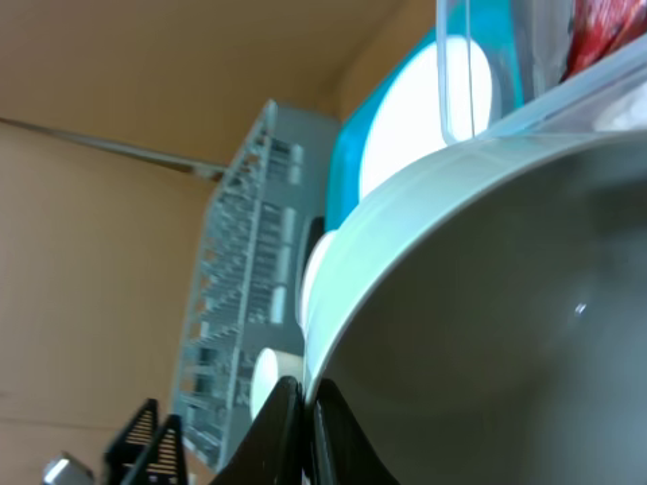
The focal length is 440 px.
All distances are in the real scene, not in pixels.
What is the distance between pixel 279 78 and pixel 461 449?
26.74 inches

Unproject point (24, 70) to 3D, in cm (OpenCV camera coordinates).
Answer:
(-54.9, -31.6, 77.2)

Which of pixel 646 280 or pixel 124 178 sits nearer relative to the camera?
pixel 646 280

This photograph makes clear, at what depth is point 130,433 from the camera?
20.57 inches

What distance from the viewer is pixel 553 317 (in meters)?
0.148

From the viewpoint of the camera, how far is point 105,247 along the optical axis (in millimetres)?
1051

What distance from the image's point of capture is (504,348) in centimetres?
15.3

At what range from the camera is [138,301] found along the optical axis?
3.449 feet

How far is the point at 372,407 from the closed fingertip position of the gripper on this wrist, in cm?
5.3

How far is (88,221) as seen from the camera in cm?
105.0

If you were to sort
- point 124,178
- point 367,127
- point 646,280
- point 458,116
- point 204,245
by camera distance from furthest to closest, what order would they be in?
point 124,178, point 204,245, point 367,127, point 458,116, point 646,280

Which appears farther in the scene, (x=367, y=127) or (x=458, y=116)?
(x=367, y=127)

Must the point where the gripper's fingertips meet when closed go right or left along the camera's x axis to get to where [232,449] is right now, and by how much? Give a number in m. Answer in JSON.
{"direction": "left", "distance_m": 0.096}

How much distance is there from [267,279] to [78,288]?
2.245 feet

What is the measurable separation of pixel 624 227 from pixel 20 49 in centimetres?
90.4

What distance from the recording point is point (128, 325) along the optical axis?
1028 millimetres

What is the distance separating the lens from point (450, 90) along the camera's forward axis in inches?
8.93

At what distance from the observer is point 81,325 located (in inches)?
38.77

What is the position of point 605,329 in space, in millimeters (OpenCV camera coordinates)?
(89, 28, 142)

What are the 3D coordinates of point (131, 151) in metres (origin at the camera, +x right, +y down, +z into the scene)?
(-0.498, -0.236, 1.110)

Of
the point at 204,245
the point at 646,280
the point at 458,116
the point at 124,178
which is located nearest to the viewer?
the point at 646,280

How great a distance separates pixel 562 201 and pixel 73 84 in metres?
0.903

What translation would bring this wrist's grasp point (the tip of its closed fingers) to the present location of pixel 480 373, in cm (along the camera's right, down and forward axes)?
(5.9, 1.1, 5.9)

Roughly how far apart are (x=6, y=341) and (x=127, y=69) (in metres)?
0.651

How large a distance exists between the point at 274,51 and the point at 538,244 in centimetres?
61.5

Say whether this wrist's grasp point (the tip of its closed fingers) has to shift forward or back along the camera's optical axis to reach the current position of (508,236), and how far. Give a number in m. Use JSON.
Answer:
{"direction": "forward", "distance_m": 0.042}

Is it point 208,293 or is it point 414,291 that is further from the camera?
point 208,293
